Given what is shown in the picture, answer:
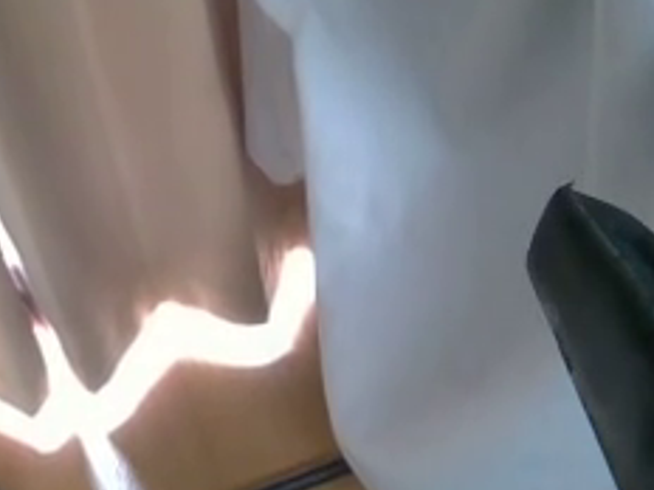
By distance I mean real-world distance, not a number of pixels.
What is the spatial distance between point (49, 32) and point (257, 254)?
12.37 inches

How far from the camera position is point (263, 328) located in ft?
3.126

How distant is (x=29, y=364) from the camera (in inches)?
34.20

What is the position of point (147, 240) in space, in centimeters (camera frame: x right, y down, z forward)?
(-17.3, -0.4, 85.4)

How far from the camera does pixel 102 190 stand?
78.3 cm

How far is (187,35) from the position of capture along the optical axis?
679 millimetres

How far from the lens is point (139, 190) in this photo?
2.641ft

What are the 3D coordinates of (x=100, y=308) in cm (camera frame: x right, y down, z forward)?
(-22.2, 6.1, 86.0)

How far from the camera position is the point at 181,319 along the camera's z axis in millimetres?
937

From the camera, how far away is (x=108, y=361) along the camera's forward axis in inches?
35.63

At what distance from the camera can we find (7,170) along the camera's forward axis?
0.693 m

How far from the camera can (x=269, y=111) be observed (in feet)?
2.348

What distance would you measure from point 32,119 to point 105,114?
0.066 meters

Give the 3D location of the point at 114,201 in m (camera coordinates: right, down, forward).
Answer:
(-0.193, -0.039, 0.801)
